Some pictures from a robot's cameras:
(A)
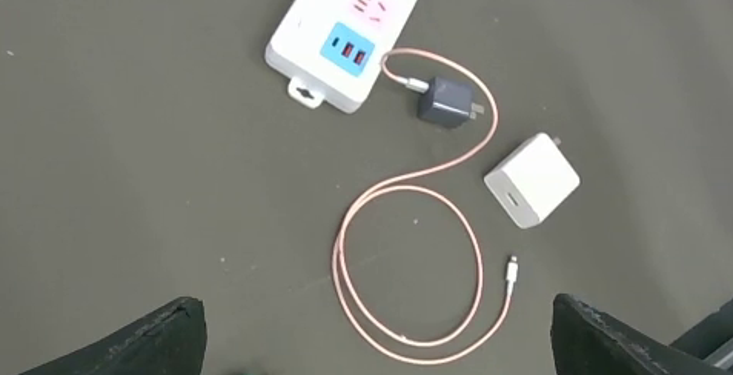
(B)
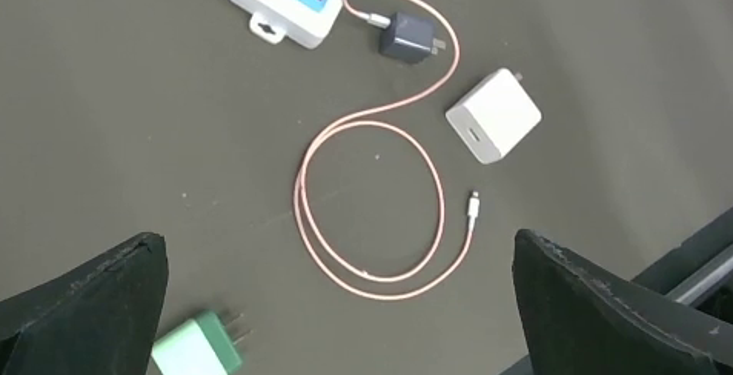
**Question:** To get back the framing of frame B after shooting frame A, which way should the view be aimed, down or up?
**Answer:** down

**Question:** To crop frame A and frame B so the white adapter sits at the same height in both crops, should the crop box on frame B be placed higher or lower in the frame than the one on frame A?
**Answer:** higher

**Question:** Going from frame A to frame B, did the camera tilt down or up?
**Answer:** down

